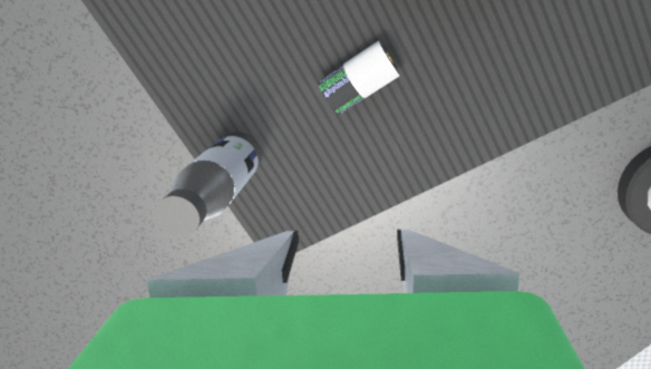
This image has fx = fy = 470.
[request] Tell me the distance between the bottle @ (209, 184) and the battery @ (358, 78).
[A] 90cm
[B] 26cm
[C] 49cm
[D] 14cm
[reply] [D] 14cm
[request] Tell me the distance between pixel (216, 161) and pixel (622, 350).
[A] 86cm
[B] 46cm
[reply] [B] 46cm
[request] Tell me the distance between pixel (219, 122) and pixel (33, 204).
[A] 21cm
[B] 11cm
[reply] [A] 21cm
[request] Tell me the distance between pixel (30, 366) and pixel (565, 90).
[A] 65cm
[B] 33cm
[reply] [A] 65cm
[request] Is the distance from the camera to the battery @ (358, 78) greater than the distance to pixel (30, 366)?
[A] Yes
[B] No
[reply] [B] No
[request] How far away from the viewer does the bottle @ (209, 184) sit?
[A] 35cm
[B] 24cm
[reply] [A] 35cm
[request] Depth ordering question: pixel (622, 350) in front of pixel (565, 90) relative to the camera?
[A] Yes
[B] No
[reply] [B] No
